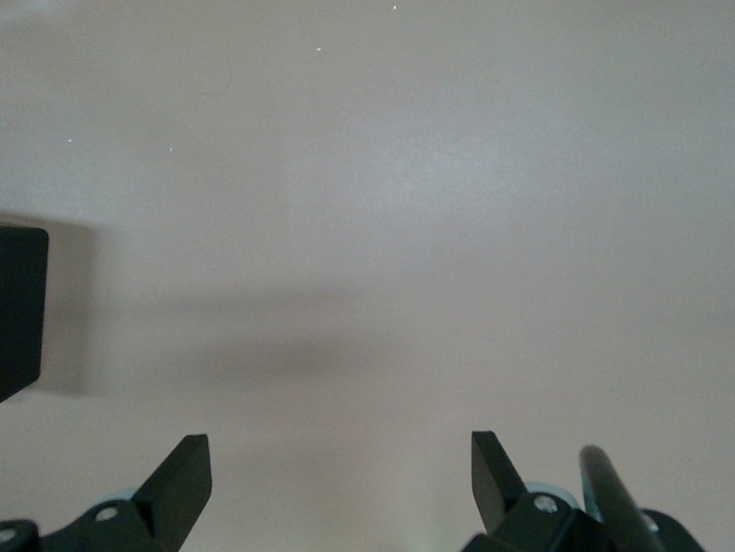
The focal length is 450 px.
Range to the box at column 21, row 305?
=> 22.9 in.
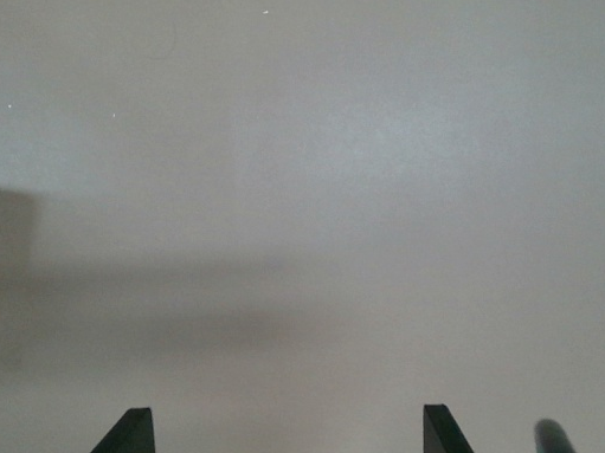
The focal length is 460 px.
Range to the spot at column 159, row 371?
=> 25.8 in.
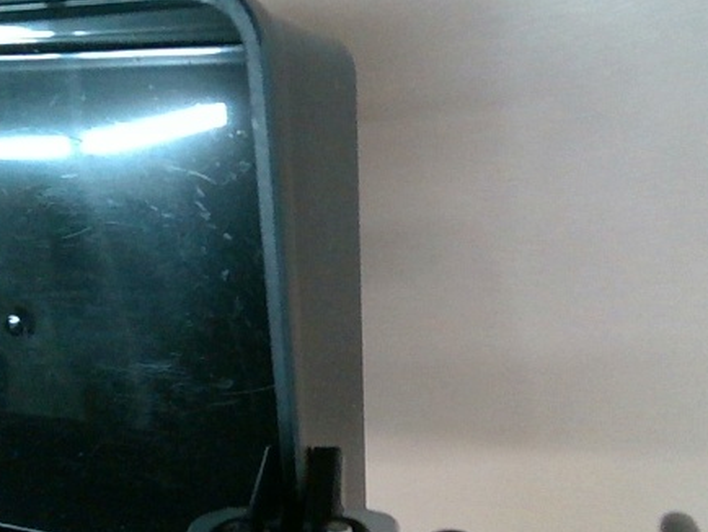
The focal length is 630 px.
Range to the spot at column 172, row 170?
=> 9.0 in.
